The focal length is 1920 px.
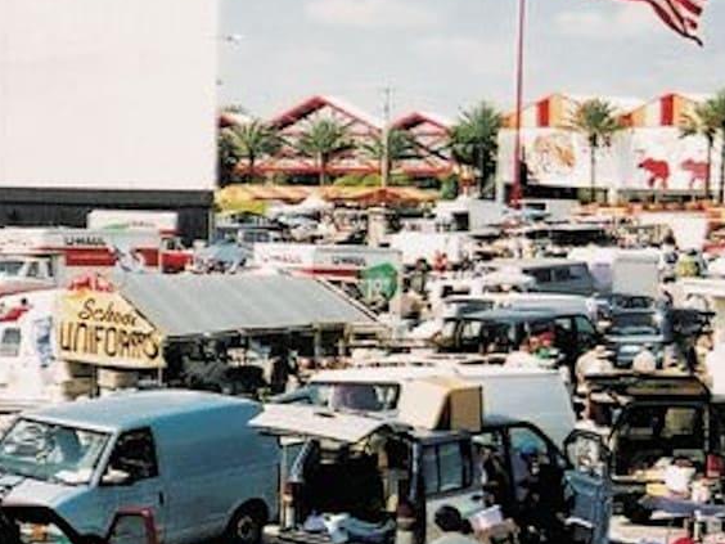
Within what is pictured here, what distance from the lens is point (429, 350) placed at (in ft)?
119

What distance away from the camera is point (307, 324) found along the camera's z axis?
31031 mm

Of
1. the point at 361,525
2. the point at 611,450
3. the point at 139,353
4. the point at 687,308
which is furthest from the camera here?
the point at 687,308

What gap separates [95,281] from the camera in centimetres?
2818

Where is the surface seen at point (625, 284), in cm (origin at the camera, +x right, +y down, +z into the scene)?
(727, 36, 5368)

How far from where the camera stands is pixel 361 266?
47739mm

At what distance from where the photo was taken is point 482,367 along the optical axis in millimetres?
24825

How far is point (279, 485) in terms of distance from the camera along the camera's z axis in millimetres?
20290

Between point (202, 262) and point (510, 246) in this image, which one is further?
point (510, 246)

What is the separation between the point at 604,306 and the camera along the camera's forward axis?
44910 millimetres

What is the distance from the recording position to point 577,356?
37.3 m

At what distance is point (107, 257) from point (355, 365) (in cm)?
1792

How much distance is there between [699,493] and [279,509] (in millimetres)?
4564

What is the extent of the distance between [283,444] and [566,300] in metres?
21.4

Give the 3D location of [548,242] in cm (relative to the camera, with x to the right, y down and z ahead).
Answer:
(668, -106, 6974)

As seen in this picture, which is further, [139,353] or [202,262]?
[202,262]

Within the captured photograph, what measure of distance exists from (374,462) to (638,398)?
17.0ft

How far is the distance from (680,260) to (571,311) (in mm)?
28391

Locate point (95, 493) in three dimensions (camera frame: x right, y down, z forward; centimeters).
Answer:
(-249, 206, 1780)

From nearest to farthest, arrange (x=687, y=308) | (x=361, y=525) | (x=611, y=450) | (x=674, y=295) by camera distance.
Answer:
1. (x=361, y=525)
2. (x=611, y=450)
3. (x=687, y=308)
4. (x=674, y=295)

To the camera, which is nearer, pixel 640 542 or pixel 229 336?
pixel 640 542

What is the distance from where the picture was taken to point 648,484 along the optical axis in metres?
22.2

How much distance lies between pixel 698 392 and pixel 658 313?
18350mm
